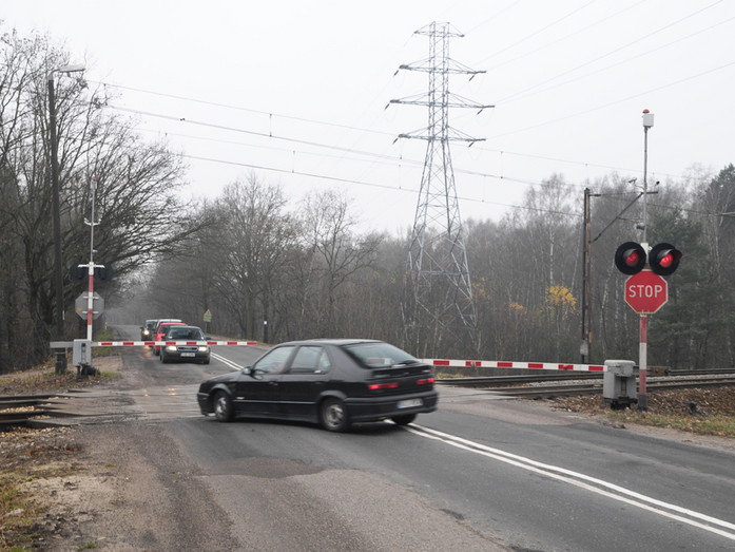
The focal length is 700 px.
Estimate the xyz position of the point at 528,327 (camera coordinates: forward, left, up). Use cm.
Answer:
(4490, -1029, -330)

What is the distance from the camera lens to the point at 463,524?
235 inches

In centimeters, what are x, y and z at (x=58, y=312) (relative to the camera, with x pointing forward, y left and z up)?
(2212, 974, -116)

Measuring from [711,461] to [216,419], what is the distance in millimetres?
7858

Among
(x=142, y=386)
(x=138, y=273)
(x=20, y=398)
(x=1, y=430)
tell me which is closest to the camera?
(x=1, y=430)

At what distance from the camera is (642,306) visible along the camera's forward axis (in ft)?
45.7

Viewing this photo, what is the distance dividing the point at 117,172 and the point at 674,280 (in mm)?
35735

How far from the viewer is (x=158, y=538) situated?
5.55 metres

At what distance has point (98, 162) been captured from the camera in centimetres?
3602

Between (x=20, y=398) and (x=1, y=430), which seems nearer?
(x=1, y=430)

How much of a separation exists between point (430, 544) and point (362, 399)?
5061 mm

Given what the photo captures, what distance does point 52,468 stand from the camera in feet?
27.2

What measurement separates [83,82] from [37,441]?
26248mm

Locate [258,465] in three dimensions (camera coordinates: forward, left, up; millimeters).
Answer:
(8314, 1285, -2246)

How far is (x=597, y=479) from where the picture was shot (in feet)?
25.3

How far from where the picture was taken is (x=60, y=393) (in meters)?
17.7

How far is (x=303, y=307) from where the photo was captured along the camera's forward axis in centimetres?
5885

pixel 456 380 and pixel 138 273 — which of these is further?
pixel 138 273

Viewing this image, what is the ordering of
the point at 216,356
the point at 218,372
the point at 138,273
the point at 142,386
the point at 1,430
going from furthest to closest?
the point at 138,273 → the point at 216,356 → the point at 218,372 → the point at 142,386 → the point at 1,430

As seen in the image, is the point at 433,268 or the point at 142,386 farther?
the point at 433,268

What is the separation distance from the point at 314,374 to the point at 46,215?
28954 mm

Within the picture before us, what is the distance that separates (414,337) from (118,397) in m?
24.9

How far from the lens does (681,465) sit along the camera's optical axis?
28.6 feet
